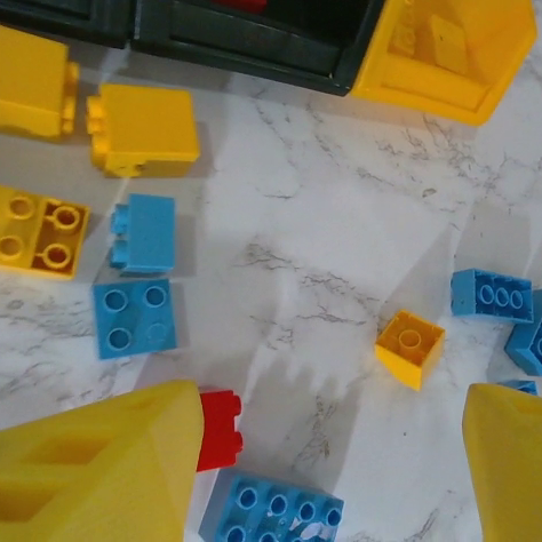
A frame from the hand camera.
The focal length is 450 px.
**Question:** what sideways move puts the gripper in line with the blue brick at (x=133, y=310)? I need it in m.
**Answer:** Probably 0.09 meters to the left.

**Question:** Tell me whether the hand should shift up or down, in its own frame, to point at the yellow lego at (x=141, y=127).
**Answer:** The gripper should go up.

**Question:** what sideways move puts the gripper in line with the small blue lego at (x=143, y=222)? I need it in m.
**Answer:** Probably 0.08 meters to the left.

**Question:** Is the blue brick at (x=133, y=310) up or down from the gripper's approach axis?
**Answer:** Move the gripper down.

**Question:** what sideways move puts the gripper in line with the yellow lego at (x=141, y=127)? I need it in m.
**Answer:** Probably 0.09 meters to the left.

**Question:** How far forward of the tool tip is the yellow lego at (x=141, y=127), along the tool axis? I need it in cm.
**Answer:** Estimated 13 centimeters.

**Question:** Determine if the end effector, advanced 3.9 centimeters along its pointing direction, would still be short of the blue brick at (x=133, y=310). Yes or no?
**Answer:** Yes.

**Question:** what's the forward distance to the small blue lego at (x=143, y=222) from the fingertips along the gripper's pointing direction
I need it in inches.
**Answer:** 4 inches from the fingertips.

